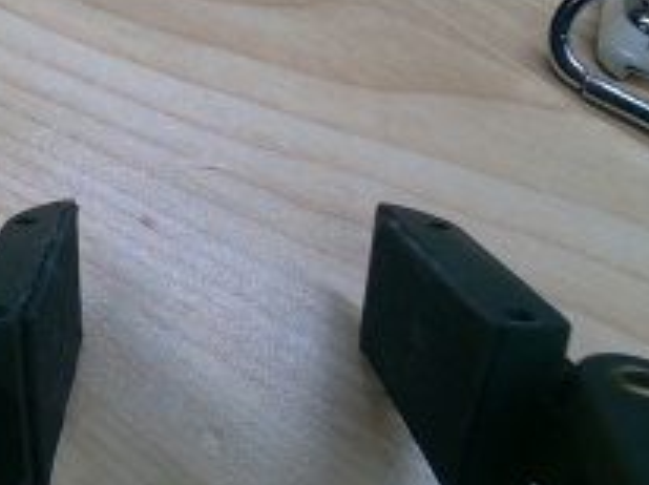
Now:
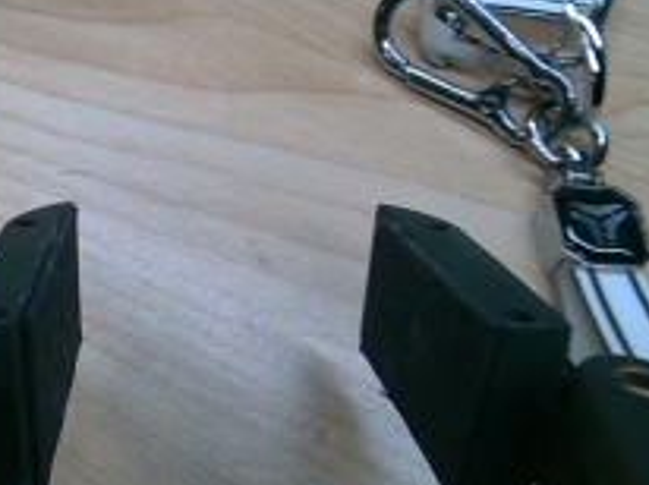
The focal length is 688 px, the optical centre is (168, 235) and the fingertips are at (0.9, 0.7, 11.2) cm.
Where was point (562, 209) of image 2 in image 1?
out of view
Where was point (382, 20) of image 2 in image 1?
[563, 21]
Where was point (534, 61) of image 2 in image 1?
out of view
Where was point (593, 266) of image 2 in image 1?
out of view
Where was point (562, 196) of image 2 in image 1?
out of view
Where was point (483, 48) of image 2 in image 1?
out of view
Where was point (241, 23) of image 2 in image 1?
[391, 14]
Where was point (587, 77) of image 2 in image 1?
out of view
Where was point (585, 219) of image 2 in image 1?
out of view
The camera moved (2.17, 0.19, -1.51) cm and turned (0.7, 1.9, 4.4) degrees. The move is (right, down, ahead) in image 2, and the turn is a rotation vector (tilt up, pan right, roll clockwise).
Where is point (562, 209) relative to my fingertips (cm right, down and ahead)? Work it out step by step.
In image 1: out of view, so can't triangulate
Estimated depth: about 12.5 cm
Right of the camera = (x - centre x) * depth / focal length = (562 - 168) * 12.5 / 688 = 7.2 cm
Down from the camera = (y - centre y) * depth / focal length = (209 - 235) * 12.5 / 688 = -0.5 cm
Offset = (right, down, depth) - fingertips = (7.2, -0.5, 12.5) - (0.9, 0.7, 11.2) = (6.3, -1.2, 1.3) cm
Would the fingertips close on that exact spot? no
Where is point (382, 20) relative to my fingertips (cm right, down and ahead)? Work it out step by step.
In image 1: (563, 21)
Lens distortion: small
With the camera's turn undone = (563, 21) rotated by (-0.7, -1.9, -4.4) degrees = (515, 6)
Shift in x = 515 - 382 = 133 px
Pixels from centre = 515 - 168 = 347 px
Depth = (focal length * move right - pixels from centre * move ahead) / shift = (688 * 2.17 - 347 * (-1.51)) / 133 = (1492.96 - (-523.97)) / 133 = 2016.93 / 133 = 15.2 cm
Right of the camera = (x - centre x) * depth / focal length = (382 - 168) * 15.2 / 688 = 4.7 cm
Down from the camera = (y - centre y) * depth / focal length = (20 - 235) * 15.2 / 688 = -4.8 cm
Offset = (right, down, depth) - fingertips = (4.7, -4.8, 15.2) - (0.9, 0.7, 11.2) = (3.8, -5.5, 4.0) cm
Would the fingertips close on that exact spot? no
